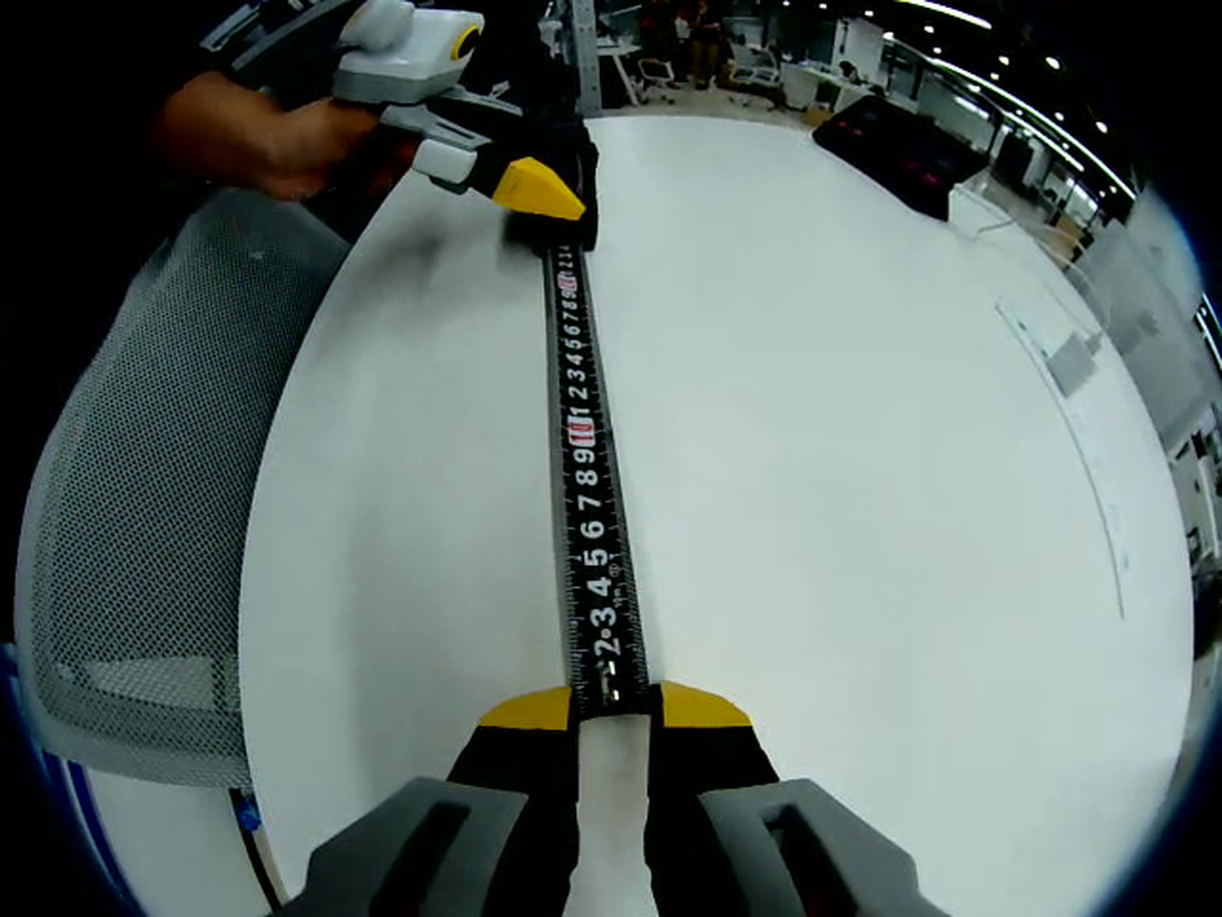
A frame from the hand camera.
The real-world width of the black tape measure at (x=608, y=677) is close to 0.020 metres.
